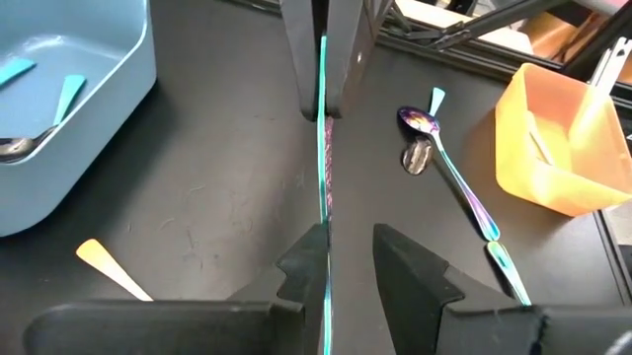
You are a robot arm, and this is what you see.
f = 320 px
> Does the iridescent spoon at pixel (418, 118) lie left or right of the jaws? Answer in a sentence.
To reach the iridescent spoon at pixel (418, 118), the hand has to go right.
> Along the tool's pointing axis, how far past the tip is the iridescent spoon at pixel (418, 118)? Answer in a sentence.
The forward offset of the iridescent spoon at pixel (418, 118) from the gripper's fingertips along the tool axis is 0.312 m.
